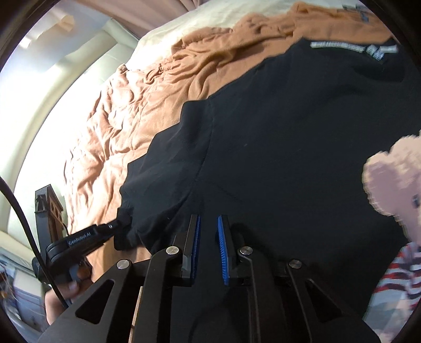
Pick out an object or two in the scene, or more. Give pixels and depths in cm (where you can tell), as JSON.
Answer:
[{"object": "black T-shirt", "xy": [289, 131], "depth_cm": 13.4}, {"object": "padded headboard", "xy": [66, 79]}]

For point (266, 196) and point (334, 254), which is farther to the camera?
point (266, 196)

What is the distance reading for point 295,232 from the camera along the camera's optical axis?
0.105 m

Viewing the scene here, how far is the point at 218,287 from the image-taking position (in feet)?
0.393

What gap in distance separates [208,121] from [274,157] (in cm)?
11.5

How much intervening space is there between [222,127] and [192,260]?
0.159m

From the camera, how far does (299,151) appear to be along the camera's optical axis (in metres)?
0.124

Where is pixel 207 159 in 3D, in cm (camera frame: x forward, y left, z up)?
(19.1, 0.2, 2.1)

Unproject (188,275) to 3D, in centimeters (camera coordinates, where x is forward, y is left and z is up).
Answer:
(6.6, 0.9, -4.4)

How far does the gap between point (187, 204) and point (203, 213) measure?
0.025m

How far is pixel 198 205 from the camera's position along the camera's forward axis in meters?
0.172

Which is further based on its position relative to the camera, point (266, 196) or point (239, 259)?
point (266, 196)

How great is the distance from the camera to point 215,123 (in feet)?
0.684

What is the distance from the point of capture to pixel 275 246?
0.359ft

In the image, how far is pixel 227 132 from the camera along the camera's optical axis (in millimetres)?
187

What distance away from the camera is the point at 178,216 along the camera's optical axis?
0.183 metres

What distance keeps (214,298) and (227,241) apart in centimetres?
7.2

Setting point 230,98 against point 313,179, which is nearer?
point 313,179
